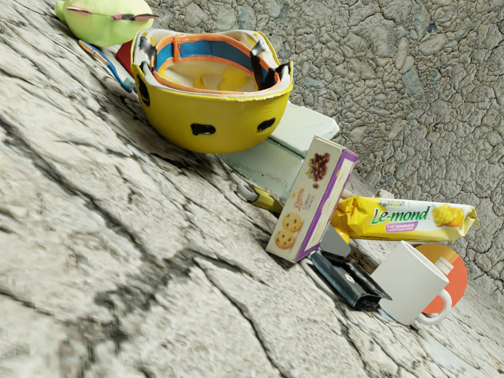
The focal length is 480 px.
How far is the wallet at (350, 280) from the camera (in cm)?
64.4
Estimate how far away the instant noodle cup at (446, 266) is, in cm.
90.9
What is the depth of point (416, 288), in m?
0.680
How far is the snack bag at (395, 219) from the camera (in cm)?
85.9
